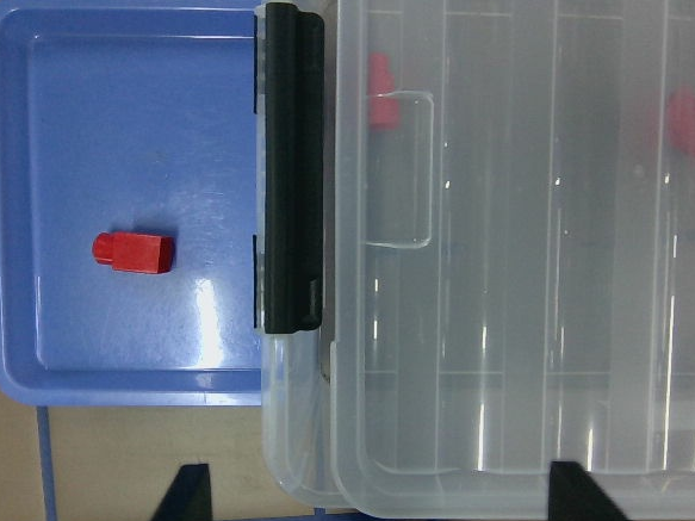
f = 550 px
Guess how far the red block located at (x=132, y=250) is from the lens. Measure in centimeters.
The depth is 45.0 centimeters.

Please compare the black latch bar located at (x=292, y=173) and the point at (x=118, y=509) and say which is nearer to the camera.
That's the black latch bar located at (x=292, y=173).

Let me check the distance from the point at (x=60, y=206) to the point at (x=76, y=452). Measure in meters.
About 0.216 meters apart.

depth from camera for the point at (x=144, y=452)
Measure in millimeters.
483 millimeters, roughly.

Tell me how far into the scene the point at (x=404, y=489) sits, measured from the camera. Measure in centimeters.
About 32.1 centimeters.

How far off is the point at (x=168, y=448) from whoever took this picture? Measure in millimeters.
Roughly 484 millimeters.

